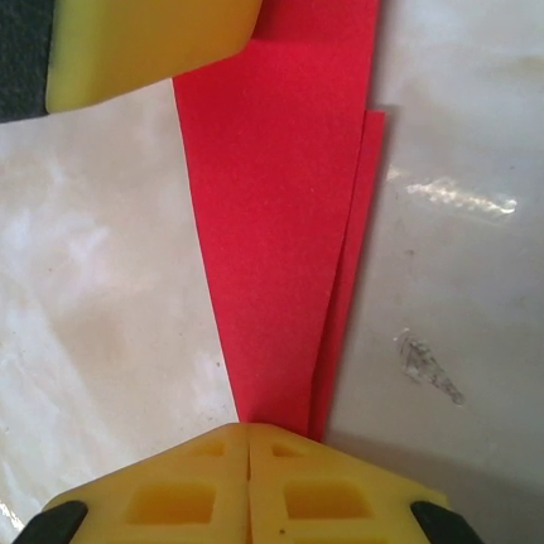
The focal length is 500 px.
Say whether the red paper at (x=270, y=116) is less than 3 cm from the pincer tips. Yes or no? No.
